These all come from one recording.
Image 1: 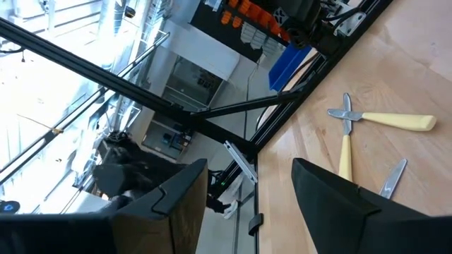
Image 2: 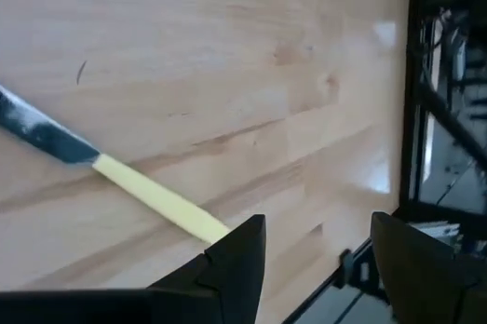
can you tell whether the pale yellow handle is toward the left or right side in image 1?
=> Right
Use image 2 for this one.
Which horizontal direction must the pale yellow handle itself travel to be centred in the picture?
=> Right
